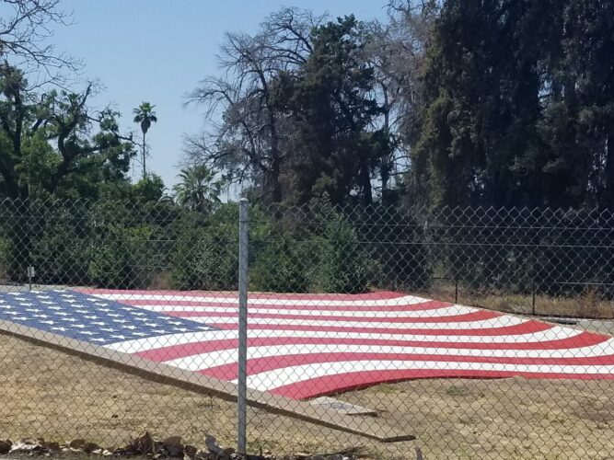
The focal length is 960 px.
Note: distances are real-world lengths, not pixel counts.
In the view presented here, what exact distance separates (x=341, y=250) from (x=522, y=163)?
66.7 feet

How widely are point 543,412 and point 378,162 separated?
31951 mm

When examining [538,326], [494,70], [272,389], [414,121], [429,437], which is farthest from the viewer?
[414,121]

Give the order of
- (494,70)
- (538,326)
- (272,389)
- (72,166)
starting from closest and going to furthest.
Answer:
(272,389)
(538,326)
(494,70)
(72,166)

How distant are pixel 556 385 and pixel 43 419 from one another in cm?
515

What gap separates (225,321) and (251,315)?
2.29 feet

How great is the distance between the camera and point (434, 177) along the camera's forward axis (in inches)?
1247

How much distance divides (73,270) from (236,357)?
2023 mm

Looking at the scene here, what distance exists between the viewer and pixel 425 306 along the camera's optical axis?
15.3m

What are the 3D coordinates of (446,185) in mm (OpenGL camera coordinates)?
(4539, 1448, -31040)

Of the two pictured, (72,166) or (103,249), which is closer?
(103,249)

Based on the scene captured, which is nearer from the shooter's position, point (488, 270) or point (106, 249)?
point (106, 249)

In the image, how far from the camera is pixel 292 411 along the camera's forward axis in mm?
7144

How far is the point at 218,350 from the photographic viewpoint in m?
10.9

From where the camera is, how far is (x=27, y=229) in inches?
356

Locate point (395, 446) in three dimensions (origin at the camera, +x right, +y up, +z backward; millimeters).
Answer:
(595, -1460, -6443)

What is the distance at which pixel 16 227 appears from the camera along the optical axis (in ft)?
28.4

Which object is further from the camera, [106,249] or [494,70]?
[494,70]

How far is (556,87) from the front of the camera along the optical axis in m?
28.8

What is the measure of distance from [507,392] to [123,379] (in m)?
3.61

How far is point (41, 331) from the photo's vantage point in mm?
10284

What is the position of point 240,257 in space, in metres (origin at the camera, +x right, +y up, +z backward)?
(-0.39, -0.16, -5.68)

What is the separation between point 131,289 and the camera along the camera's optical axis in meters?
12.4
